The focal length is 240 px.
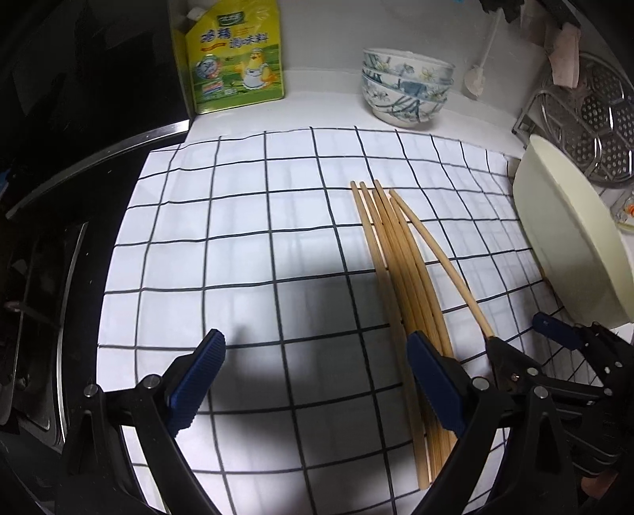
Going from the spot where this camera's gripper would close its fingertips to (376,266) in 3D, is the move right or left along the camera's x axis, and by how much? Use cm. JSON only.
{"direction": "right", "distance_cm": 4.2}

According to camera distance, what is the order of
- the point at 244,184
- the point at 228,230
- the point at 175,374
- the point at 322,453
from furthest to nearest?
1. the point at 244,184
2. the point at 228,230
3. the point at 322,453
4. the point at 175,374

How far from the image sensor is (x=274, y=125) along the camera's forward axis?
249mm

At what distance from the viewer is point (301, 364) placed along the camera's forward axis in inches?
5.17

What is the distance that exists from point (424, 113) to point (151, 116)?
344 mm

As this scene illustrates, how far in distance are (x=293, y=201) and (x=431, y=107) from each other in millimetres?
212

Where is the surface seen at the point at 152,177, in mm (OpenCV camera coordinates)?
(-154, -83, 179)

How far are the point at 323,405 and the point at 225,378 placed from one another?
0.058 metres

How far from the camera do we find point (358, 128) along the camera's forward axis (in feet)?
0.743

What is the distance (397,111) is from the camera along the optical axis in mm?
239

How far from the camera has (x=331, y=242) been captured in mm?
172

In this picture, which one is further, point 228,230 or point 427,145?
point 427,145

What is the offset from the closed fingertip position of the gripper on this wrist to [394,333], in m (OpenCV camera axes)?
(0.049, 0.008, 0.013)

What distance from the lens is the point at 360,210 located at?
7.36 inches

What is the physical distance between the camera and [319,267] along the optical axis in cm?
16.1

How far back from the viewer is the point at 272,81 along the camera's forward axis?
26.0cm

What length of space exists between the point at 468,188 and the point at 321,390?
0.248 m

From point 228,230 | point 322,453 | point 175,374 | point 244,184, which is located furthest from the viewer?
point 244,184

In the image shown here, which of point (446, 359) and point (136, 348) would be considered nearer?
point (446, 359)

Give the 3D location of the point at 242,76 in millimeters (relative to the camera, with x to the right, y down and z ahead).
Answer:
(-99, -252, 239)

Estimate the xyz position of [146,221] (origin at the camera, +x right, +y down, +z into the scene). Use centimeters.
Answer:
(-13.8, -3.6, 15.9)

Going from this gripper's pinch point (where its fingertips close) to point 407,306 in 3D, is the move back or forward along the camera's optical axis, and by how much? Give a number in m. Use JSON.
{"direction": "forward", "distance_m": 0.021}

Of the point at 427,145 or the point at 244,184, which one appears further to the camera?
the point at 427,145

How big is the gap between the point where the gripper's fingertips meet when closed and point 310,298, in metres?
0.025

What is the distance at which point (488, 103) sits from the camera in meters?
0.329

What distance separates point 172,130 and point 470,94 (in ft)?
1.704

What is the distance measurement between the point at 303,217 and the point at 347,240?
0.122 feet
